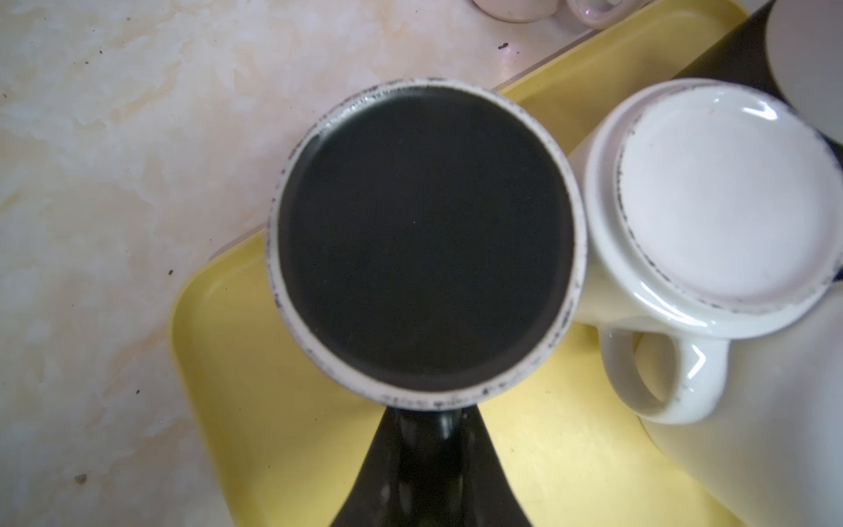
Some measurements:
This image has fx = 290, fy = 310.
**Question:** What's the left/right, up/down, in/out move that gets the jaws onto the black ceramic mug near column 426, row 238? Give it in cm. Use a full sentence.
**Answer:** The displacement from the fingertips to the black ceramic mug near column 426, row 238 in the end-effector frame is 0.1 centimeters to the right, 5.7 centimeters up and 0.7 centimeters forward.

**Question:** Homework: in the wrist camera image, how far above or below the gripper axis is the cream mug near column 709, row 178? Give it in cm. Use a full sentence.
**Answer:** The up/down offset of the cream mug near column 709, row 178 from the tool axis, in the end effector's frame, is 6.5 centimeters up.

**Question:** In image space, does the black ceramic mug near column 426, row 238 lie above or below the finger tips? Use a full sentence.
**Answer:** The black ceramic mug near column 426, row 238 appears above the finger tips in the frame.

